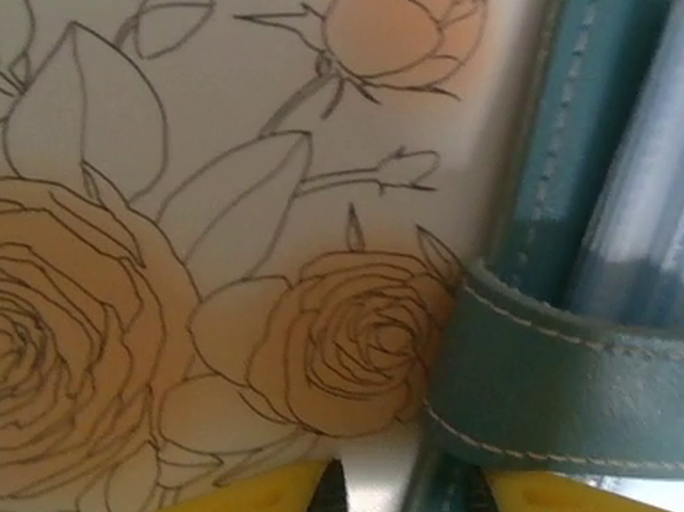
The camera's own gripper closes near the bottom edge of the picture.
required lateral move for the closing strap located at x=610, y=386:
right
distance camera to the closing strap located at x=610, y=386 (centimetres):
8.1
